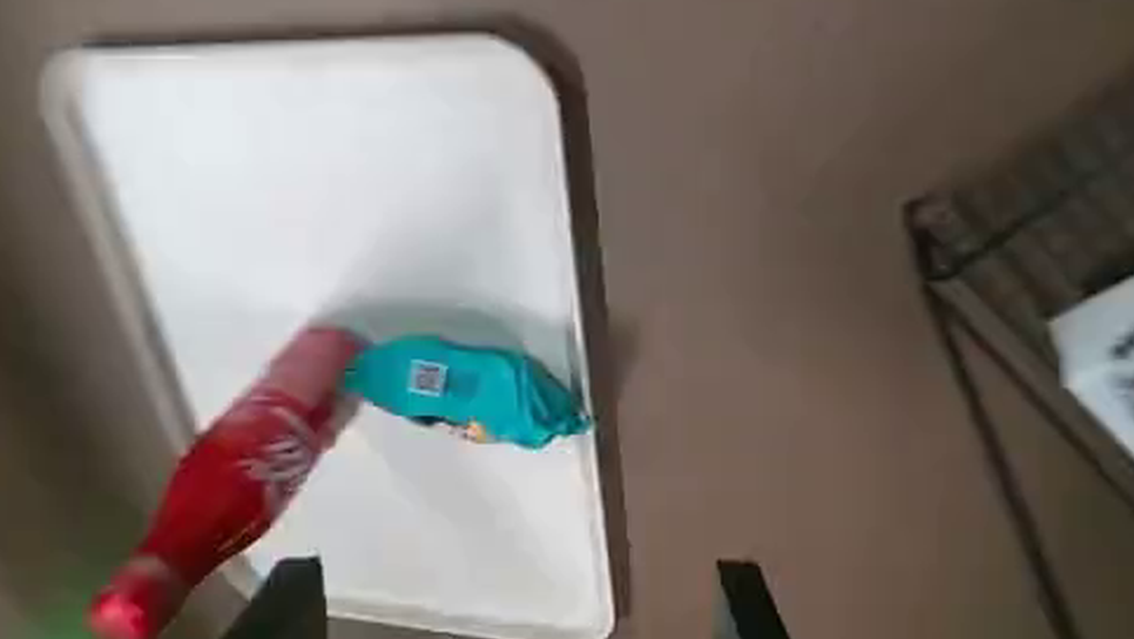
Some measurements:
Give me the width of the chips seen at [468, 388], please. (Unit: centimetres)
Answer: around 3.9 cm
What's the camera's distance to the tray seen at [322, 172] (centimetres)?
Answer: around 44.7 cm
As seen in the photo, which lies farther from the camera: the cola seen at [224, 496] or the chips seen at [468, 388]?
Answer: the chips
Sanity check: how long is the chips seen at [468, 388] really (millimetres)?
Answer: around 122 mm
